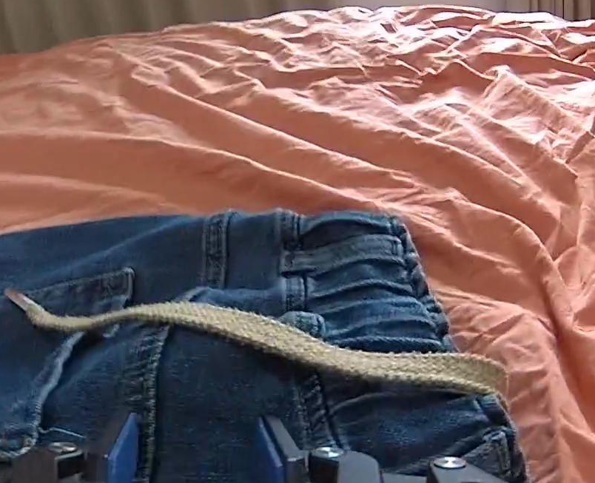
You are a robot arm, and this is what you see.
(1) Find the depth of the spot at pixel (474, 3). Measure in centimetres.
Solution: About 157.5 cm.
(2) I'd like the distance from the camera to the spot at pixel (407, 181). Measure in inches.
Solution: About 15.1 in.
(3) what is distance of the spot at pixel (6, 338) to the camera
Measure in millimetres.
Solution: About 233 mm.
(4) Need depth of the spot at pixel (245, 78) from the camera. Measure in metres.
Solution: About 0.622 m.
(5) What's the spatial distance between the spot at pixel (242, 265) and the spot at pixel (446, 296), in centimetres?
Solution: About 11.3 cm.
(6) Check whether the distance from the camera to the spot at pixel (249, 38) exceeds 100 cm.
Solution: No.
